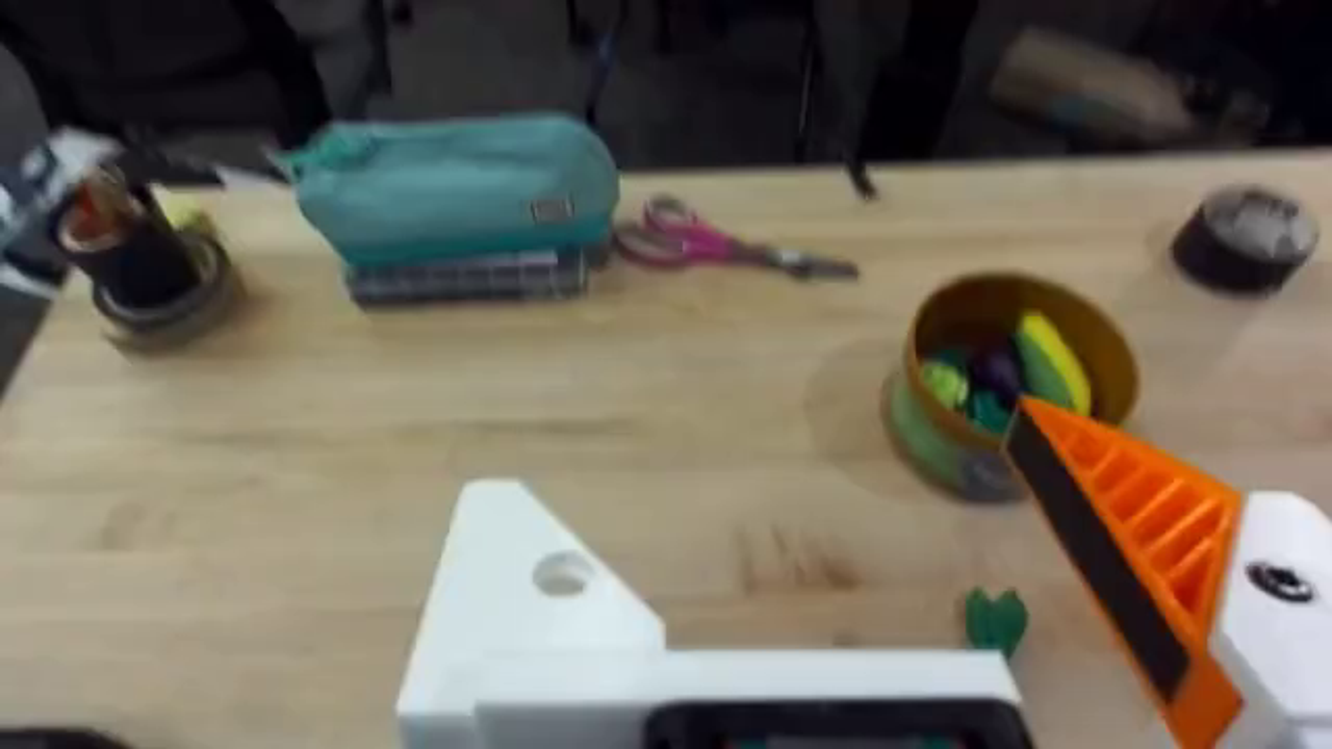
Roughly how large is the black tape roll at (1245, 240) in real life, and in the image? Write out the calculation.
True span: about 9.4 cm
Edges: (1213, 286), (1281, 196)
Span in pixels = sqrt((1281 - 1213)^2 + (286 - 196)^2) = 113 px
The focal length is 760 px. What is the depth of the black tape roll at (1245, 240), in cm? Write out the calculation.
Depth = focal length * true span / span in pixels = 760 * 9.4 / 113 = 63.2 cm
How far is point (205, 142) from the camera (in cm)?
139.6
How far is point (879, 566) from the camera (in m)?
0.50
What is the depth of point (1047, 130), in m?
2.17
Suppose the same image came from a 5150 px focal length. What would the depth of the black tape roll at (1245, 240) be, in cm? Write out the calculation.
Depth = focal length * true span / span in pixels = 5150 * 9.4 / 113 = 428.4 cm
